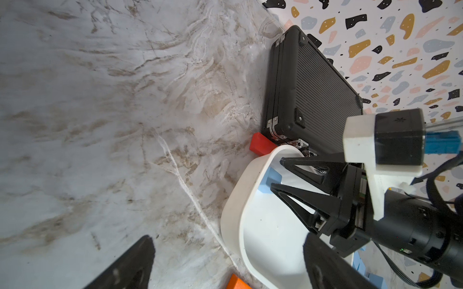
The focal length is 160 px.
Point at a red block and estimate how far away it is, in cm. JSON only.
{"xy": [261, 147], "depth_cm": 26.6}
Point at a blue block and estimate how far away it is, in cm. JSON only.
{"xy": [272, 177], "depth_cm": 23.5}
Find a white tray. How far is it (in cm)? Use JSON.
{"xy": [264, 233], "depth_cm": 25.8}
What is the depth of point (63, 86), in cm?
15.7
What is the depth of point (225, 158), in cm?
24.4
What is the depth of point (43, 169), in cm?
14.1
